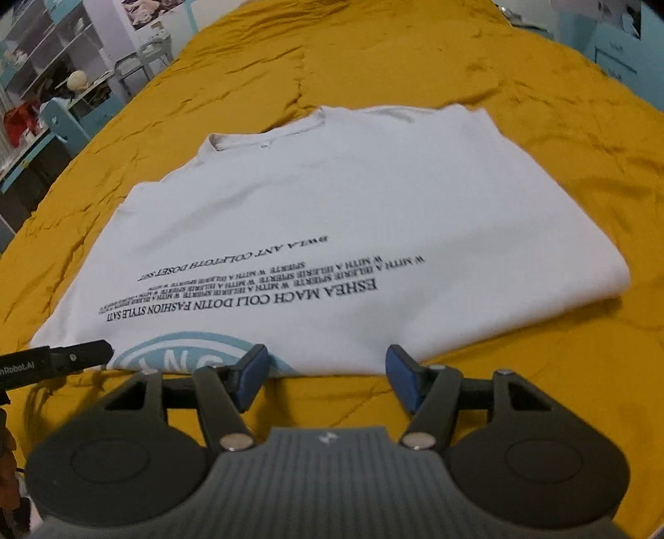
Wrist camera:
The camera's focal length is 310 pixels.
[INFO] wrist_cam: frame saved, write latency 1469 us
Can you see whether point (405, 101) or point (434, 72) is farther from the camera?
Answer: Point (434, 72) is deeper.
From the camera, how far is point (100, 212)? Use cm.
Answer: 43.7 cm.
ok so point (364, 362) and point (199, 52), which one is further away from the camera in this shot
Answer: point (199, 52)
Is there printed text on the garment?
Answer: Yes, it has several lines of dark printed text.
Tell me the distance from the viewpoint to the quilt at (560, 373). Use cm.
Answer: Approximately 14.5 cm.
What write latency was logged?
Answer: 1469 us
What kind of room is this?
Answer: It looks like a bedroom.
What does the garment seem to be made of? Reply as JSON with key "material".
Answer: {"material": "fabric"}
